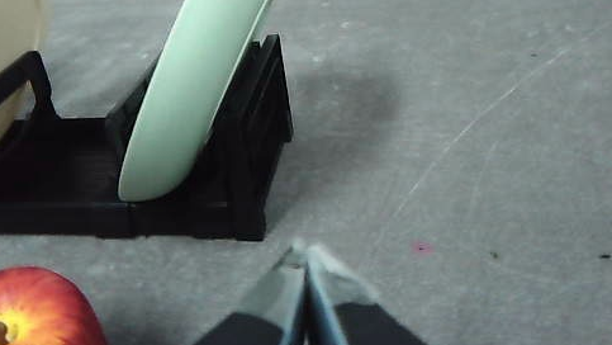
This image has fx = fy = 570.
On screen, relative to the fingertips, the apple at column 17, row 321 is lower.
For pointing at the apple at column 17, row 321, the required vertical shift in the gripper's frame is down.
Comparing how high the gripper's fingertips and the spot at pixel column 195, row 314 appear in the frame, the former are higher.
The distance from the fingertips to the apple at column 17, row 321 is 14 cm.
